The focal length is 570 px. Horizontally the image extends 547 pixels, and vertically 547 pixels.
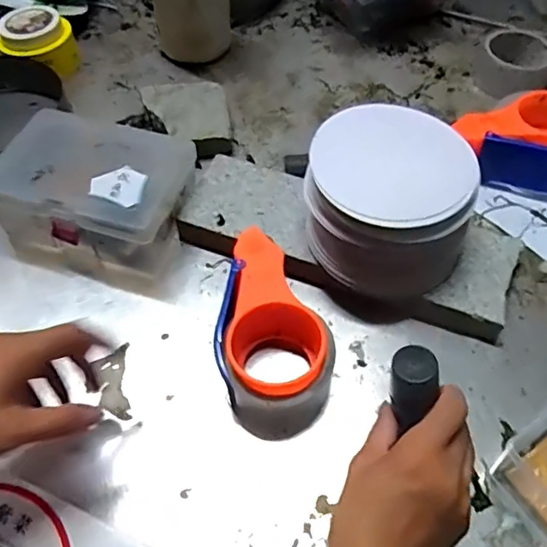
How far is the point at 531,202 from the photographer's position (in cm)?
61.9

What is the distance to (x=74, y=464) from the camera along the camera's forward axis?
463mm

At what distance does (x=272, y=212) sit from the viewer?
0.575 metres

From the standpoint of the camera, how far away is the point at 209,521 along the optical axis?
443 millimetres

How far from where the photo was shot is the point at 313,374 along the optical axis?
1.459ft

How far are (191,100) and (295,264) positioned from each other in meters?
0.265

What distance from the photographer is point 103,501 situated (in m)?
0.454

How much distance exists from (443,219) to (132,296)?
300mm

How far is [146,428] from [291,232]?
0.222 metres

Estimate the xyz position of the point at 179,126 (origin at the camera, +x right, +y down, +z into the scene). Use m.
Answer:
(-0.110, -0.172, 0.658)

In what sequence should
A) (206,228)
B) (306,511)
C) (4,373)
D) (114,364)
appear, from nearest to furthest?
1. (4,373)
2. (306,511)
3. (114,364)
4. (206,228)

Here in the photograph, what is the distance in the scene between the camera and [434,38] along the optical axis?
802 millimetres

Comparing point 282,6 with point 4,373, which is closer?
point 4,373

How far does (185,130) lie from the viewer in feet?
2.134

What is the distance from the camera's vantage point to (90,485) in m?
0.458

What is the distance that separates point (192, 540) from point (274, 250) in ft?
0.776

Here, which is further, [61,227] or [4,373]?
[61,227]

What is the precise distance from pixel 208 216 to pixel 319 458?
250 millimetres

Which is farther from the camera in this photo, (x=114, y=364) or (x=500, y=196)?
(x=500, y=196)

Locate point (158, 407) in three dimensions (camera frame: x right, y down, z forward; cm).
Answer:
(-9.8, 11.3, 49.6)

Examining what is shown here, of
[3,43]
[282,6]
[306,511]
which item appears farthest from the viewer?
[282,6]

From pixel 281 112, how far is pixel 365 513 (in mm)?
489

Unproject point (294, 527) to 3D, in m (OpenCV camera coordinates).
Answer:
(0.015, 0.188, 0.441)
